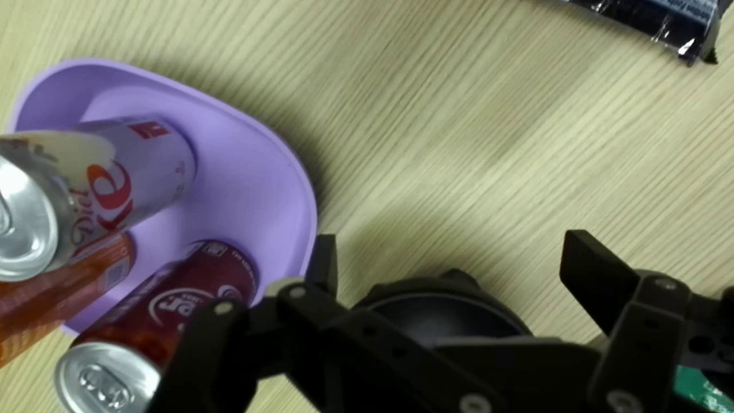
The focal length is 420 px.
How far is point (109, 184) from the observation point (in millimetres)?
186

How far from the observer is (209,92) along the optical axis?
247 mm

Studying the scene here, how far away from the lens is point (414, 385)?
0.07 meters

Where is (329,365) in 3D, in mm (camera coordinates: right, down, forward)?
(-9, 37, 97)

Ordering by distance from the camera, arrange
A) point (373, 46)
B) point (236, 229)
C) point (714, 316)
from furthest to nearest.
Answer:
point (236, 229) → point (373, 46) → point (714, 316)

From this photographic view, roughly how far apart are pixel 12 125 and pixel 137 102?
64 millimetres

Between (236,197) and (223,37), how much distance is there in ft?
0.30

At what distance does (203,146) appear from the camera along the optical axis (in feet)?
0.83

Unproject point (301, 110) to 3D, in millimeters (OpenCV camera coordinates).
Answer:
(-40, -56, 244)

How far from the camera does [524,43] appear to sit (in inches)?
8.67

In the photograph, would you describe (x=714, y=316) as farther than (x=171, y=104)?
No

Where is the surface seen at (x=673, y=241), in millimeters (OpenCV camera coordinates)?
(174, 20, 241)

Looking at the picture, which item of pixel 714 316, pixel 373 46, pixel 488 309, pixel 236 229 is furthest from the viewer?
pixel 236 229

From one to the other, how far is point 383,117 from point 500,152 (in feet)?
0.23

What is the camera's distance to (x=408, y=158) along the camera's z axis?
24.5 cm

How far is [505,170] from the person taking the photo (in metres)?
0.24

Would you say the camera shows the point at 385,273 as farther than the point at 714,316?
Yes

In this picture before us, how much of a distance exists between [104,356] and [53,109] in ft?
0.51

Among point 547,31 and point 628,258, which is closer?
point 547,31

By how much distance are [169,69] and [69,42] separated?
0.06 m

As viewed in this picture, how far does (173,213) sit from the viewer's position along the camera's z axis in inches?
10.56

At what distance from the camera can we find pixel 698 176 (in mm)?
229

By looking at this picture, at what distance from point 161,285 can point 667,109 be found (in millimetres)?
276
